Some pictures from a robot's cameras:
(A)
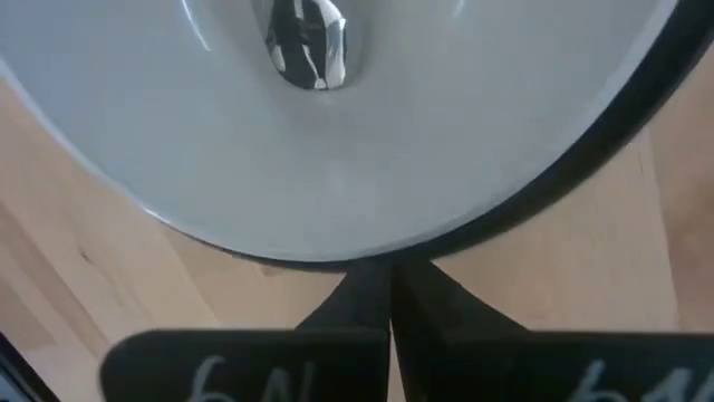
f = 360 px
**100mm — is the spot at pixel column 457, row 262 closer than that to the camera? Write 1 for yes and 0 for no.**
0

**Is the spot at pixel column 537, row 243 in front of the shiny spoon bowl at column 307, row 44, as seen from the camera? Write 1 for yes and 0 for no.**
0

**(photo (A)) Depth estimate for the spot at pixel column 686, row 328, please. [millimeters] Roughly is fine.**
168mm.

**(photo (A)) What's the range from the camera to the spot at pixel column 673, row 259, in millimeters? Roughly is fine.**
157mm.

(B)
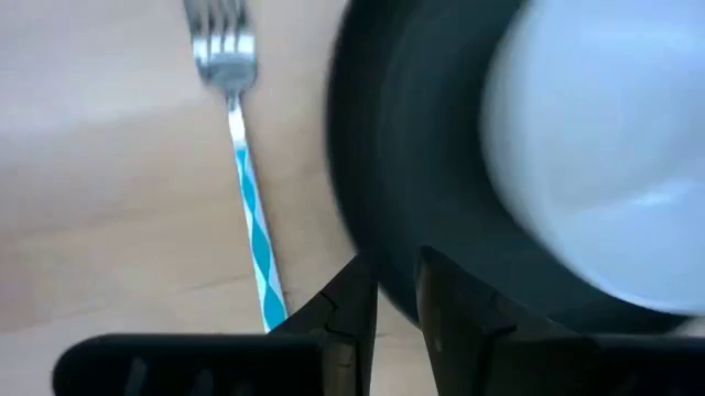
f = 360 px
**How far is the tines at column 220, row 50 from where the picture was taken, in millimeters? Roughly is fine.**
173mm.

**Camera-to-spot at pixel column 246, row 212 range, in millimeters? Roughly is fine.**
186mm.

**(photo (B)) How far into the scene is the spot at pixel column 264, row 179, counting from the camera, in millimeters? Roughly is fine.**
185mm.

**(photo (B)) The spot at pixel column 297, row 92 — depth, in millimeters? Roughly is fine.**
181mm.

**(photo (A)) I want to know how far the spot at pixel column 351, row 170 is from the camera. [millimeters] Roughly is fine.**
133mm.

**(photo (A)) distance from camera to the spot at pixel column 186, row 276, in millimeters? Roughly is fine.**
214mm.

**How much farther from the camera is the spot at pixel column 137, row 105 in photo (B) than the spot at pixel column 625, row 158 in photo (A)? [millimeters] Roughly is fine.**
27mm.

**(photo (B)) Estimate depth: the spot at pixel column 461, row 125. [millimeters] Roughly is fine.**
188mm.

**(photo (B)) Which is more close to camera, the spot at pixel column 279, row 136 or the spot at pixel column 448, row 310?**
The spot at pixel column 448, row 310.

